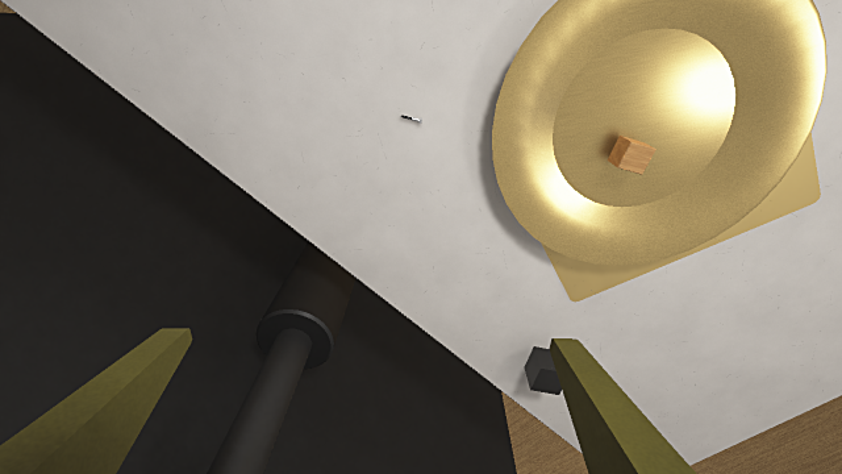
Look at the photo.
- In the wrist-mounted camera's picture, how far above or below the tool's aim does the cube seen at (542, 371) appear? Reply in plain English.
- I'd say 26.0 cm down.
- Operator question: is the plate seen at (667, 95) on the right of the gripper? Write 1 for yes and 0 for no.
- 1
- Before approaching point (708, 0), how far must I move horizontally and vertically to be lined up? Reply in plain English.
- Needs 23.4 cm to the right and 10.1 cm up to point at point (708, 0).
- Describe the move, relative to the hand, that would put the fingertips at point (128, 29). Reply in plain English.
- Move the gripper 22.9 cm to the left, 8.2 cm up and 29.0 cm forward.
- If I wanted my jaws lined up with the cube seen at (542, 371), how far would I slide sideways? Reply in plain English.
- 15.2 cm to the right, roughly.
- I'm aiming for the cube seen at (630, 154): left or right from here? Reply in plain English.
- Right!
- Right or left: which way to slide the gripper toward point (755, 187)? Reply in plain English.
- I'd say right.
